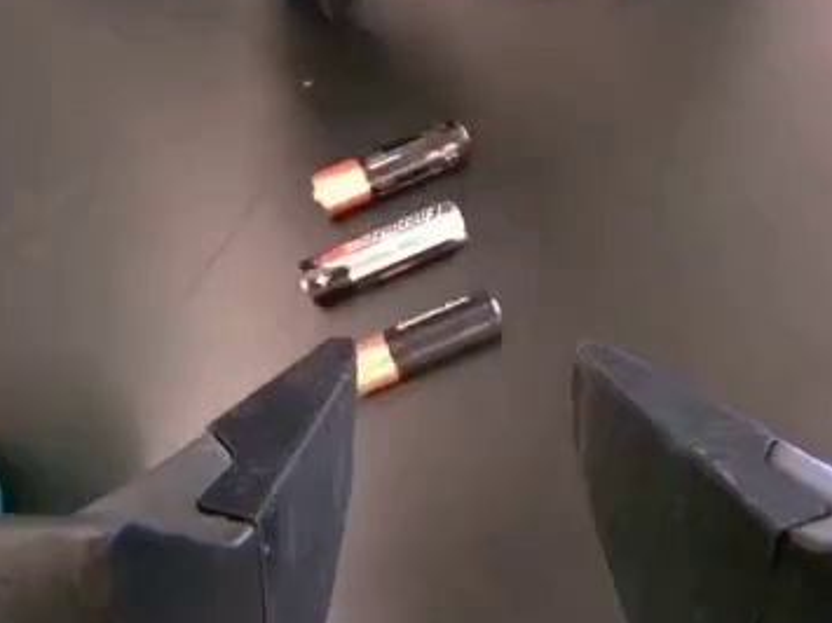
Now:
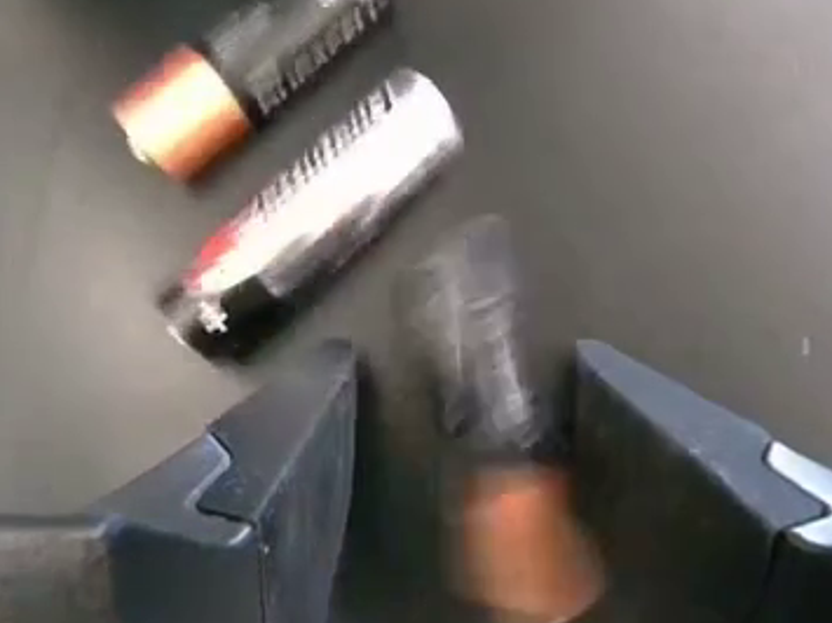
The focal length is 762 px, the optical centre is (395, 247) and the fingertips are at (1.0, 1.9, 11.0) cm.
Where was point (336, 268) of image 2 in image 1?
[383, 278]
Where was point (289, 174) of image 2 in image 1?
[380, 231]
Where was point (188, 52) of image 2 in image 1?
[354, 162]
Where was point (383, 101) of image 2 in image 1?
[433, 212]
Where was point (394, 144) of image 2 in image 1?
[431, 234]
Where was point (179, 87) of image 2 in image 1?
[343, 176]
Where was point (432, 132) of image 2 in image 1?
[451, 234]
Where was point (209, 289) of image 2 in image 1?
[325, 267]
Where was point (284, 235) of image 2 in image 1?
[367, 256]
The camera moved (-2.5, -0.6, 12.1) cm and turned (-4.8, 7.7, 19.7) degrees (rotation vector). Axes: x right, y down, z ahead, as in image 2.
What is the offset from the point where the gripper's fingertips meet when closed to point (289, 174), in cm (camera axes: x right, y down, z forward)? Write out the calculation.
Match in image 1: (380, 231)
Lens distortion: small, but the shift is too small to rely on once the turn is undone
Depth ~ 11.6 cm
Right of the camera = (x - centre x) * depth / focal length = (289 - 395) * 11.6 / 762 = -1.6 cm
Down from the camera = (y - centre y) * depth / focal length = (174 - 247) * 11.6 / 762 = -1.1 cm
Offset = (right, down, depth) - fingertips = (-1.6, -1.1, 11.6) - (1.0, 1.9, 11.0) = (-2.6, -3.0, 0.6) cm
Is that point where the fingertips would close? no
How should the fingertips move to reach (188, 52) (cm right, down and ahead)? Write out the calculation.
Match in image 1: (354, 162)
Lens distortion: small
With the camera's turn undone = (354, 162) rotated by (4.8, -7.7, -19.7) degrees = (212, 133)
Parallax in y = 133 - 52 = 81 px
Pixels from centre = 133 - 247 = -114 px
Depth = (focal length * move down - pixels from centre * move ahead) / parallax = (762 * (-0.6) - (-114) * 12.1) / 81 = (-457.2 - (-1379.4)) / 81 = 922.2 / 81 = 11.4 cm
Right of the camera = (x - centre x) * depth / focal length = (188 - 395) * 11.4 / 762 = -3.1 cm
Down from the camera = (y - centre y) * depth / focal length = (52 - 247) * 11.4 / 762 = -2.9 cm
Offset = (right, down, depth) - fingertips = (-3.1, -2.9, 11.4) - (1.0, 1.9, 11.0) = (-4.1, -4.8, 0.4) cm
Is that point where the fingertips would close? no
